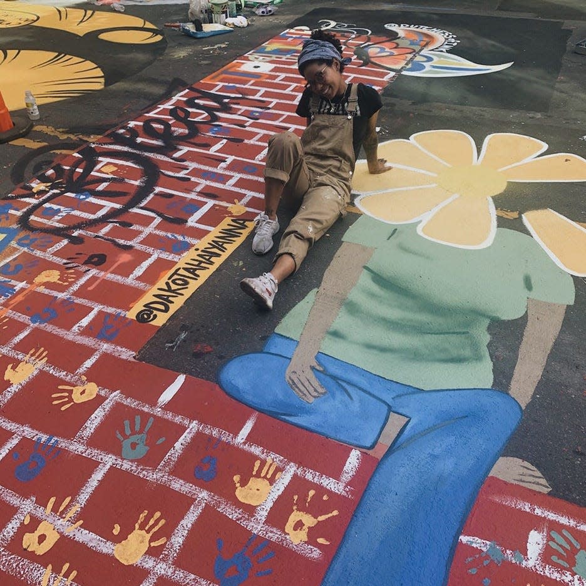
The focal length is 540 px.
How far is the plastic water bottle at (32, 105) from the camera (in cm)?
458.2
